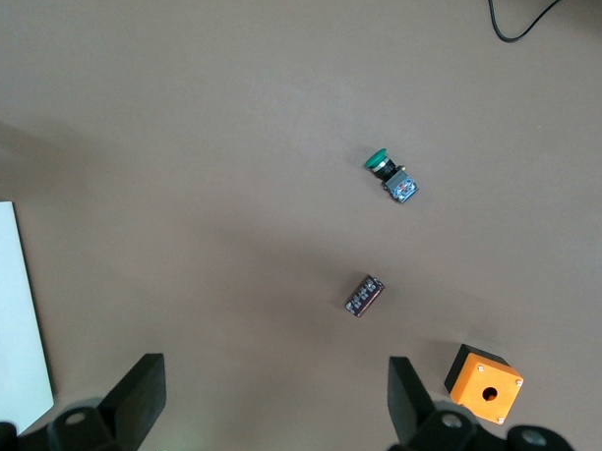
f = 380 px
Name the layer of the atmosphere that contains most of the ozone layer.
The stratosphere
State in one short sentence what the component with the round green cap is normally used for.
It looks like a push button, which is normally pressed to start or switch a machine or circuit.
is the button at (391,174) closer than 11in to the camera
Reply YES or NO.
NO
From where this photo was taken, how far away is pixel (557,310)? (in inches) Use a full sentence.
The camera is separated from pixel (557,310) by 22.9in.
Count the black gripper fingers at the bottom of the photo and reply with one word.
Two
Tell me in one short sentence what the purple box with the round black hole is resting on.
The box with the round black hole is orange, not purple, and it rests on a plain greyish-beige surface.
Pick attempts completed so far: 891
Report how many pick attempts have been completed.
891 pick attempts
